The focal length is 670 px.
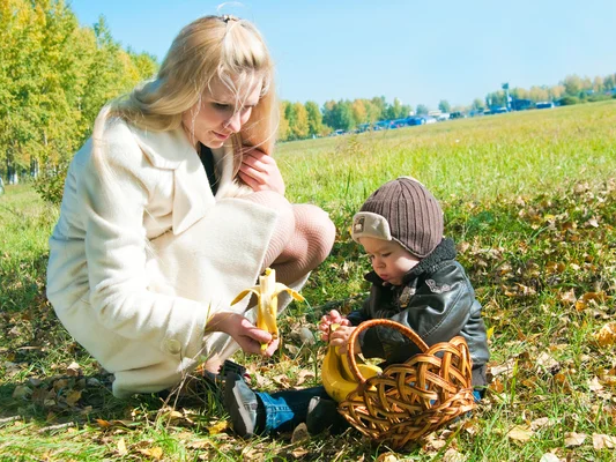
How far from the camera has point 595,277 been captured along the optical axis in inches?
145

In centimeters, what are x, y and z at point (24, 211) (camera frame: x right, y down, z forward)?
(-459, -31, 1081)

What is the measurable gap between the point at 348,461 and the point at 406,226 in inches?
35.1

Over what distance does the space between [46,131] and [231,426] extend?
30507 mm

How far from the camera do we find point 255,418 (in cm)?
252

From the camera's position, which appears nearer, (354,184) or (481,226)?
(481,226)

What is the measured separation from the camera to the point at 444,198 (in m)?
5.36

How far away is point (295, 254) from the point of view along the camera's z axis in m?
3.15

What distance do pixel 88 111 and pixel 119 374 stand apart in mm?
33803

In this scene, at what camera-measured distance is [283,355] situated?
3393 mm

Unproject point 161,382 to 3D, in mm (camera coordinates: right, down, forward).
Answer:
(-615, 637, 2793)

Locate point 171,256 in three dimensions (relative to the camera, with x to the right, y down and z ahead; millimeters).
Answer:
(-557, 106, 2722)

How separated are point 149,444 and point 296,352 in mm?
1139

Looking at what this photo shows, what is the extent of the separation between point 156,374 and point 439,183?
12.7 ft

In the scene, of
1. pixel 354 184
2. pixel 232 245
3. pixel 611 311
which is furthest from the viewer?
pixel 354 184

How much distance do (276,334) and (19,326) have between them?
242 centimetres

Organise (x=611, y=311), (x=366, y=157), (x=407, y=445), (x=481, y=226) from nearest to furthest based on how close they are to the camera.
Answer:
(x=407, y=445)
(x=611, y=311)
(x=481, y=226)
(x=366, y=157)

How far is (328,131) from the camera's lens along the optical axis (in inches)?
461

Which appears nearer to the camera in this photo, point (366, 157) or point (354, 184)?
point (354, 184)

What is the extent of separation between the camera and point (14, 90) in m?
28.7

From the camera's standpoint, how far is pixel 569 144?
943 centimetres

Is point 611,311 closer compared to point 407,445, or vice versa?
point 407,445

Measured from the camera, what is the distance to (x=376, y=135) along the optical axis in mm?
9931
